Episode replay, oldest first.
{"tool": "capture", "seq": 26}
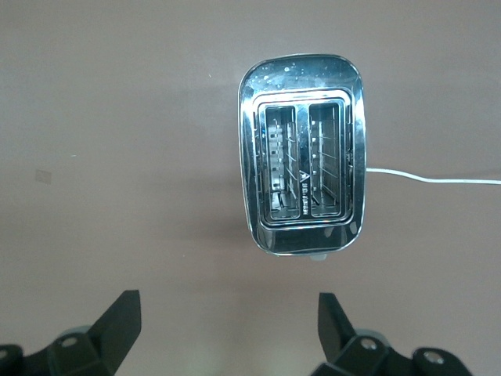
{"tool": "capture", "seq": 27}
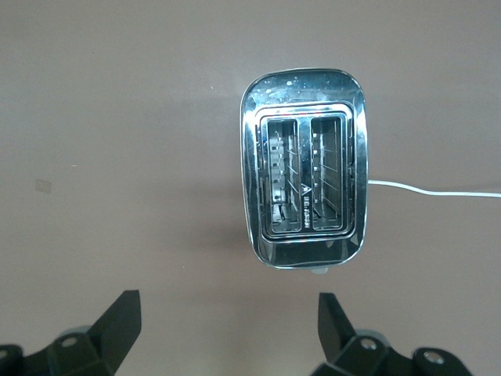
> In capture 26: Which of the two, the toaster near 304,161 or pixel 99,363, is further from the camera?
It would be the toaster near 304,161.
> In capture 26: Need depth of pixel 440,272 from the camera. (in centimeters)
Close to 60.2 cm.
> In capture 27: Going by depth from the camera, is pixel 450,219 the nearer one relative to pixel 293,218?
nope
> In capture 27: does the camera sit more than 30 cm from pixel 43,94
yep
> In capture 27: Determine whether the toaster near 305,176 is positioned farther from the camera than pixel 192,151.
nope
